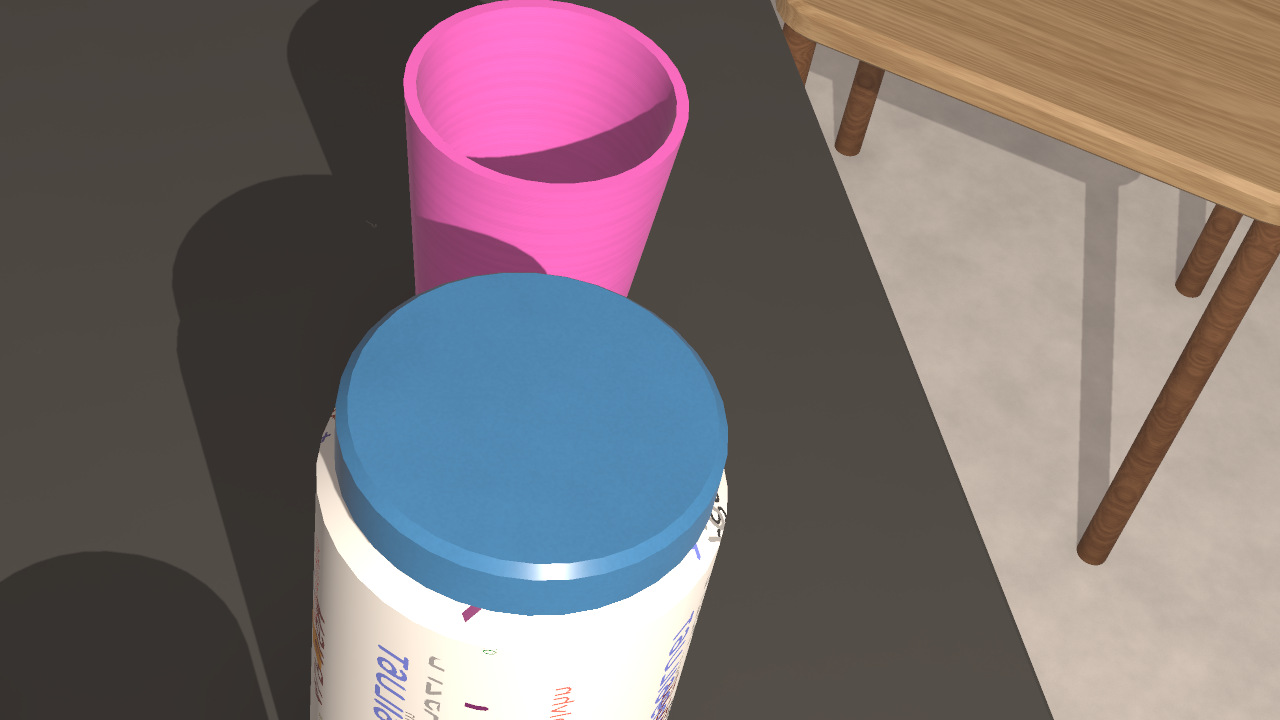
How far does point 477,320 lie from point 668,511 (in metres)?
0.05

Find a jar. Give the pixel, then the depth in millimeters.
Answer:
(514,508), 335 millimeters

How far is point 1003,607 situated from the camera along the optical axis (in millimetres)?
520

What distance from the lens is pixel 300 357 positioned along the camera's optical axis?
0.54 meters

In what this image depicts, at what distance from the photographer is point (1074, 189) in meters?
2.05

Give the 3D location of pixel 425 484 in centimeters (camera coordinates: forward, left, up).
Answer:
(33.5, 3.7, -2.2)

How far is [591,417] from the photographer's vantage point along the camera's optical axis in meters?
0.35

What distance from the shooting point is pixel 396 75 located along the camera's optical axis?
0.62 meters

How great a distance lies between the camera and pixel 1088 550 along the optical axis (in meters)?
1.71

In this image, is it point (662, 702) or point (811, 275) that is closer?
point (662, 702)

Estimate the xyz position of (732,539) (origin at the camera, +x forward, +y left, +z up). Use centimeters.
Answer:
(52.2, -2.5, -4.9)

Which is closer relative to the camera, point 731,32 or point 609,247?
point 609,247

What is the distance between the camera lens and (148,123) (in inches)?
23.35

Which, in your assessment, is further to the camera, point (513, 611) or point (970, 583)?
point (970, 583)

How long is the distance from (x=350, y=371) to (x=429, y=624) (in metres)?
0.05

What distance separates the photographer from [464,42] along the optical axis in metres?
0.48

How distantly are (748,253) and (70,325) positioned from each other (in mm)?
202

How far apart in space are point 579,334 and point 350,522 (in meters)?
0.06
